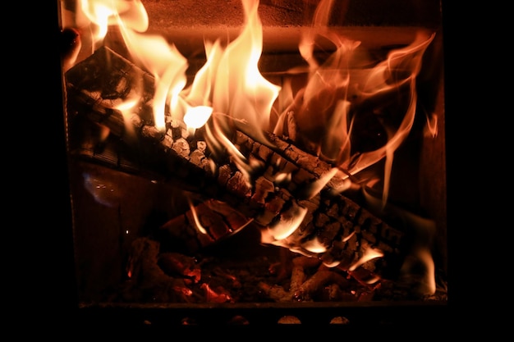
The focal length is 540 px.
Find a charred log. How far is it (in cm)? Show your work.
Location: (223, 172)
Edge pixels: (66, 81), (401, 258)
Size in pixels = sqrt((401 - 66)^2 + (258 - 81)^2) = 379 px
Physical size ≈ 31.0 cm
Distance = focal length * physical size / size in pixels = 540 * 31.0 / 379 = 44.2 cm
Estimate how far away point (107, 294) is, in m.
0.46
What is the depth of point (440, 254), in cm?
48.3
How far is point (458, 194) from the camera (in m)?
0.34
